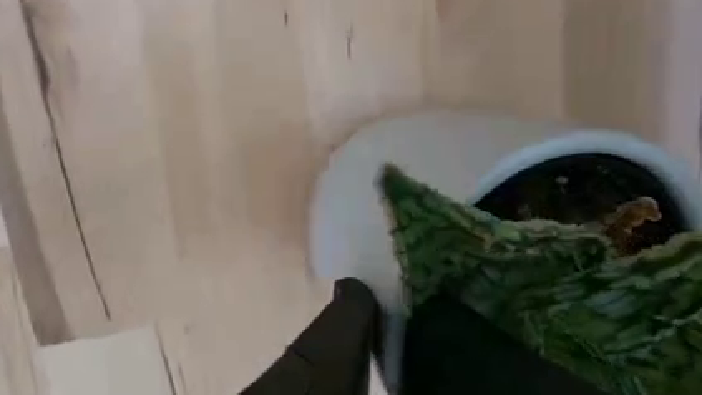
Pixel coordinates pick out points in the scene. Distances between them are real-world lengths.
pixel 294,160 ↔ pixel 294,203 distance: 1.3 cm
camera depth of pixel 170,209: 15.6 cm
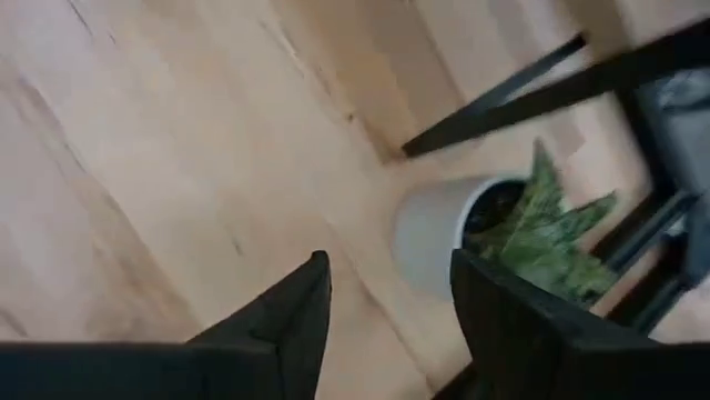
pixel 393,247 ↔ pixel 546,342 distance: 16.9 cm
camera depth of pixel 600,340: 5.6 cm
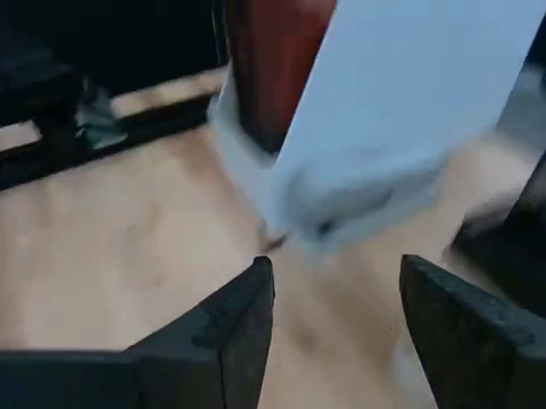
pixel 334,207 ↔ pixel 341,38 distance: 9.7 cm
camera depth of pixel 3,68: 46.4 cm
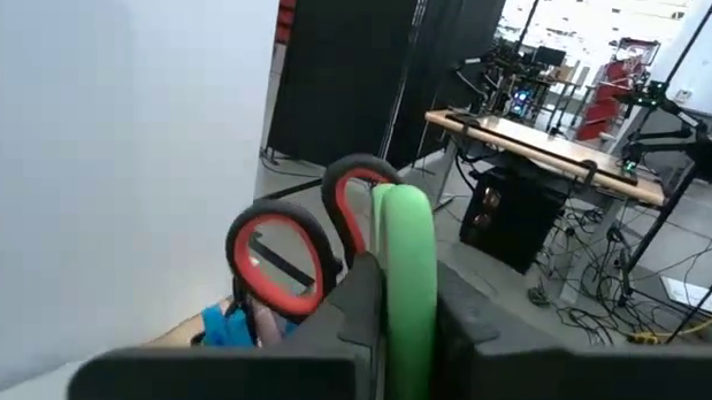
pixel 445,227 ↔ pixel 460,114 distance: 74.3 cm
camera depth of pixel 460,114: 231.1 cm
